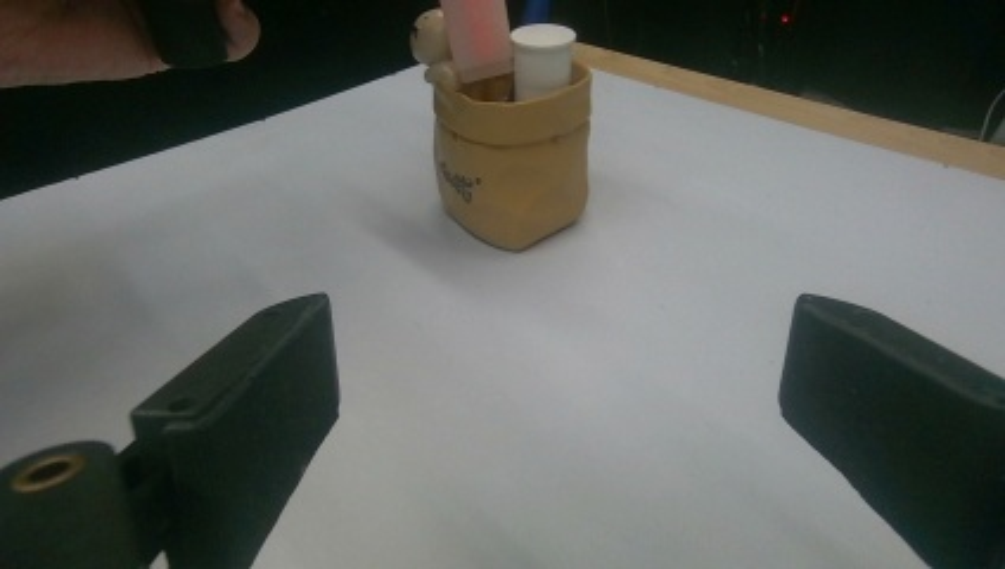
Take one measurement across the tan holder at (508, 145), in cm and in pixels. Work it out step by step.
True size: about 7.5 cm
Edges: (434, 156), (586, 156)
Size in pixels = 586 - 434 = 152 px
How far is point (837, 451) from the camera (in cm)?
8.3
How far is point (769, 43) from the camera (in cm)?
175.3
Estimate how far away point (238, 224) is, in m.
0.30
